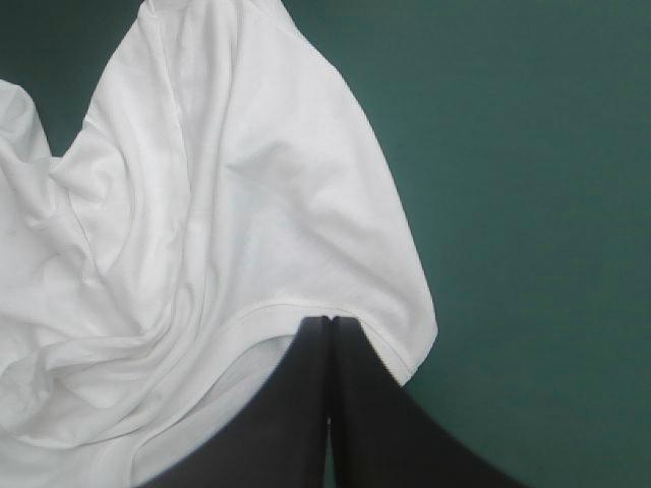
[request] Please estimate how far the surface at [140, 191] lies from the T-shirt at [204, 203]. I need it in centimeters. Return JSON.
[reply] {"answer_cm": 4.5}
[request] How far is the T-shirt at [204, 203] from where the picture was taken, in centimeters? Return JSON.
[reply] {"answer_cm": 33.8}
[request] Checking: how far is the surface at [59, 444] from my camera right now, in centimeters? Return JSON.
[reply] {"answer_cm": 30.9}
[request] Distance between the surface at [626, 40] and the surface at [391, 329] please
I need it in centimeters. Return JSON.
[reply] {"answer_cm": 25.3}
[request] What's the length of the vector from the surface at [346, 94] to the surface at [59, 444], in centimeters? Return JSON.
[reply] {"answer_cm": 28.9}
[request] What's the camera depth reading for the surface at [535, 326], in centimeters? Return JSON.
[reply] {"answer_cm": 30.4}
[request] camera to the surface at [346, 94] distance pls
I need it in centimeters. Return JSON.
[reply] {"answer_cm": 35.1}
